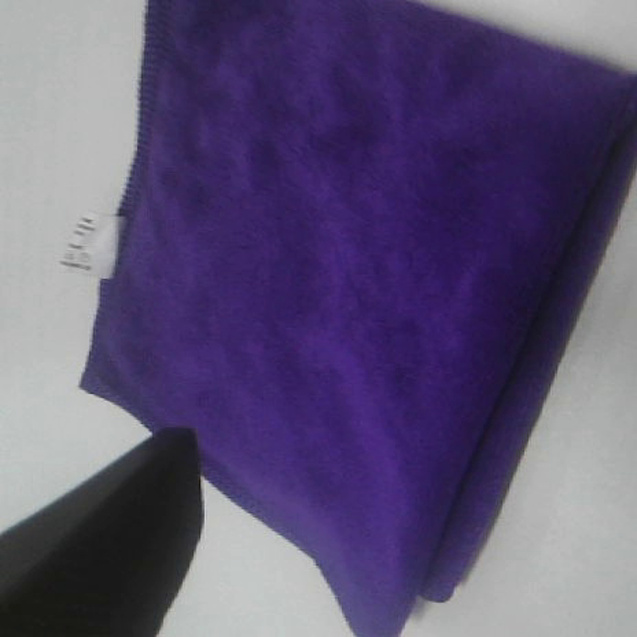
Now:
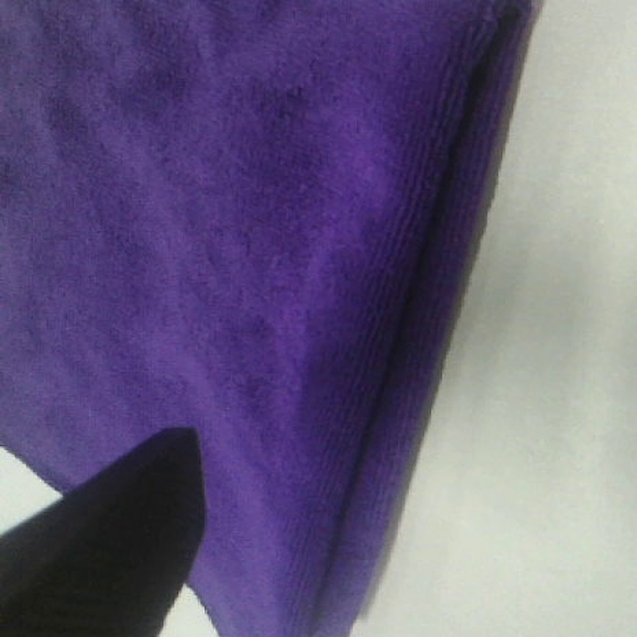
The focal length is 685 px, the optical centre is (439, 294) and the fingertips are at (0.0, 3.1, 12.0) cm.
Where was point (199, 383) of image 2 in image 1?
[349, 371]
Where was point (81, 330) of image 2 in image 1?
[247, 325]
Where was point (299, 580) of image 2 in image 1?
[423, 538]
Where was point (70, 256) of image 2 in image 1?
[248, 263]
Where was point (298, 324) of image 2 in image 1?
[445, 325]
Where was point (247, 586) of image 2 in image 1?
[371, 546]
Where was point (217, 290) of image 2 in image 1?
[376, 296]
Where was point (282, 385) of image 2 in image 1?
[426, 373]
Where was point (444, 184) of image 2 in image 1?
[579, 223]
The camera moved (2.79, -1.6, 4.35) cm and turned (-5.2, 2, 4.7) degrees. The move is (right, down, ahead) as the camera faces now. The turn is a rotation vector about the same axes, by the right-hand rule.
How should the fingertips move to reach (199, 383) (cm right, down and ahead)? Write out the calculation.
Same point in image 1: (349, 371)
Lens distortion: small
With the camera's turn undone = (349, 371) rotated by (5.2, -2, -4.7) degrees = (329, 317)
Parallax in x = 329 - 199 = 130 px
Pixels from centre = 329 - 439 = -110 px
Depth = (focal length * move right - pixels from centre * move ahead) / parallax = (685 * 2.79 - (-110) * 4.35) / 130 = (1911.15 - (-478.5)) / 130 = 2389.65 / 130 = 18.4 cm
Right of the camera = (x - centre x) * depth / focal length = (199 - 439) * 18.4 / 685 = -6.4 cm
Down from the camera = (y - centre y) * depth / focal length = (383 - 294) * 18.4 / 685 = 2.4 cm
Offset = (right, down, depth) - fingertips = (-6.4, 2.4, 18.4) - (0.0, 3.1, 12.0) = (-6.4, -0.7, 6.4) cm
Between the fingers? no
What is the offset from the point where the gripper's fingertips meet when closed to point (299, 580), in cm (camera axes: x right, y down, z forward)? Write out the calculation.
Same point in image 1: (423, 538)
Lens distortion: small
With the camera's turn undone = (423, 538) rotated by (5.2, -2, -4.7) degrees = (417, 472)
Parallax in x = 417 - 299 = 118 px
Pixels from centre = 417 - 439 = -22 px
Depth = (focal length * move right - pixels from centre * move ahead) / parallax = (685 * 2.79 - (-22) * 4.35) / 118 = (1911.15 - (-95.7)) / 118 = 2006.85 / 118 = 17.0 cm
Right of the camera = (x - centre x) * depth / focal length = (299 - 439) * 17.0 / 685 = -3.5 cm
Down from the camera = (y - centre y) * depth / focal length = (580 - 294) * 17.0 / 685 = 7.1 cm
Offset = (right, down, depth) - fingertips = (-3.5, 7.1, 17.0) - (0.0, 3.1, 12.0) = (-3.5, 4.0, 5.0) cm
Between the fingers? no
